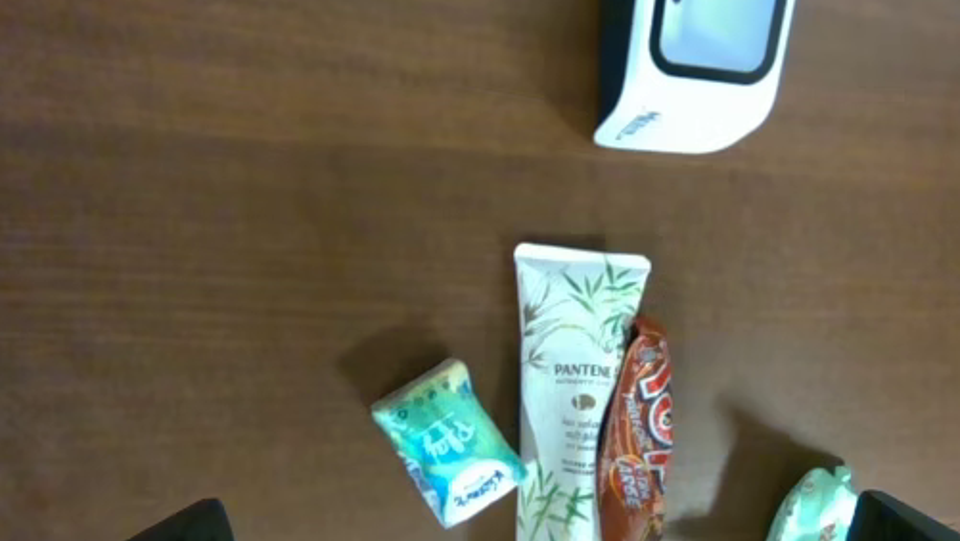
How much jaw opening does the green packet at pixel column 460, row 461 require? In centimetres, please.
roughly 4.9 cm
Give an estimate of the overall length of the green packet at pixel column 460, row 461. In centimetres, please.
7.4 cm or so.
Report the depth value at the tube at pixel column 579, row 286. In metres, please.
Depth: 0.340 m.
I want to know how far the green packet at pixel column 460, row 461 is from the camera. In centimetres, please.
That's 31.0 cm.
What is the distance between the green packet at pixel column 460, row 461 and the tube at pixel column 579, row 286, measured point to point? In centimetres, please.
They're about 11.1 cm apart.
